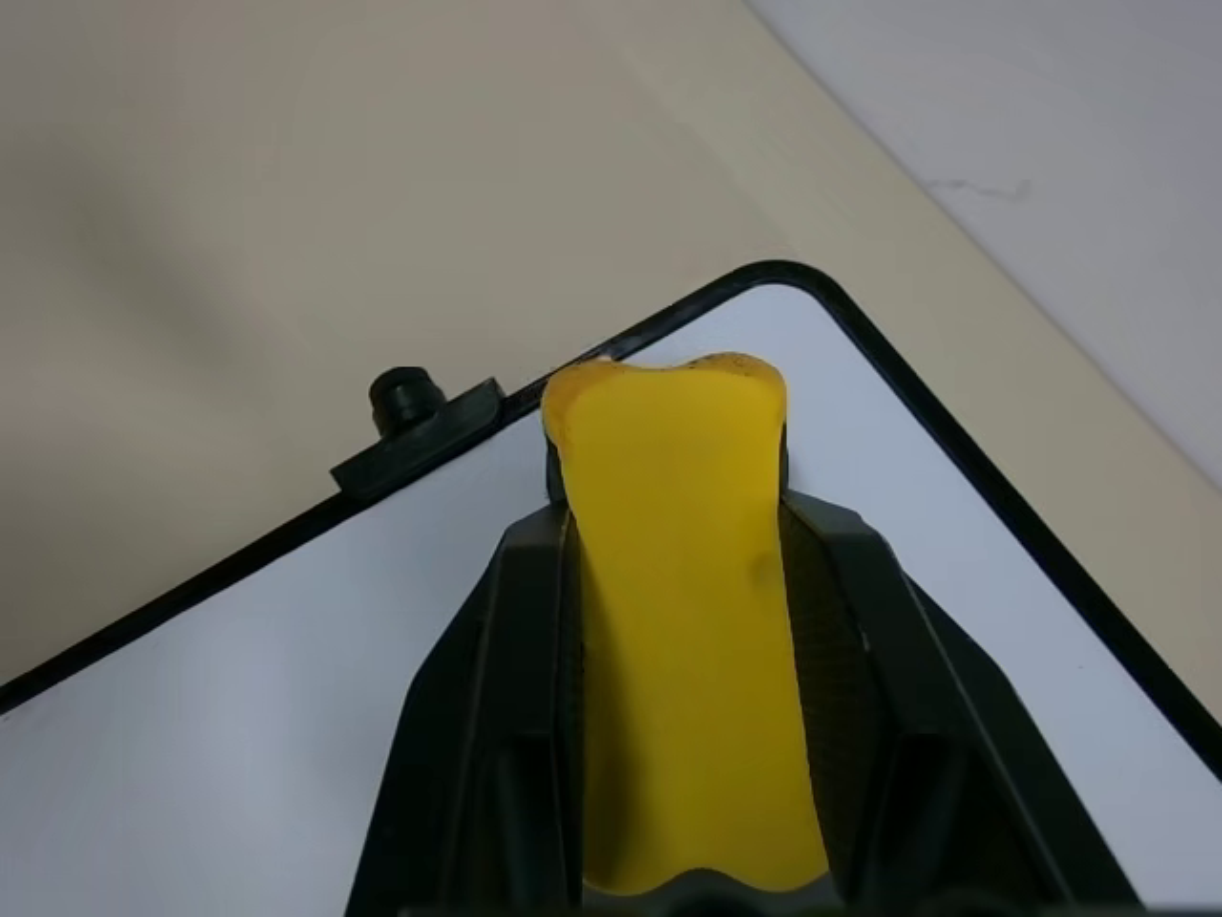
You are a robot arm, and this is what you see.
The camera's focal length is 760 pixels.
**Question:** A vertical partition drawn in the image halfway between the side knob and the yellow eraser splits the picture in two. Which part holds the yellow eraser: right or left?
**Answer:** Right

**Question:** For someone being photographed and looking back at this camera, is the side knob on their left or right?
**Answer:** Right

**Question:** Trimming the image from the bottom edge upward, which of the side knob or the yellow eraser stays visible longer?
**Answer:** The side knob

